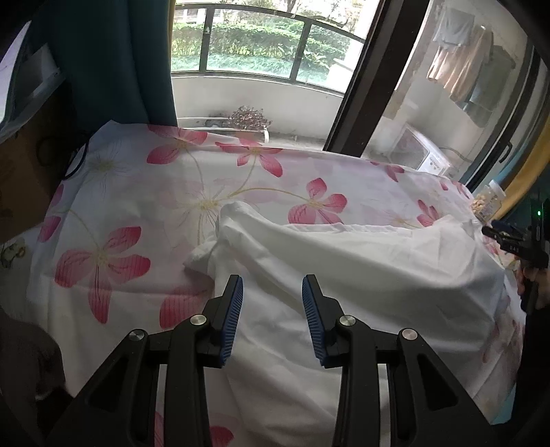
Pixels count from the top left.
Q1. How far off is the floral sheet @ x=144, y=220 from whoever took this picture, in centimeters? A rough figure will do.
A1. 19 cm

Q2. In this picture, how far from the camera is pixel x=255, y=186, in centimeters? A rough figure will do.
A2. 26 cm

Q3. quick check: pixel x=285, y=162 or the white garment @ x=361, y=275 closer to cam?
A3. The white garment @ x=361, y=275

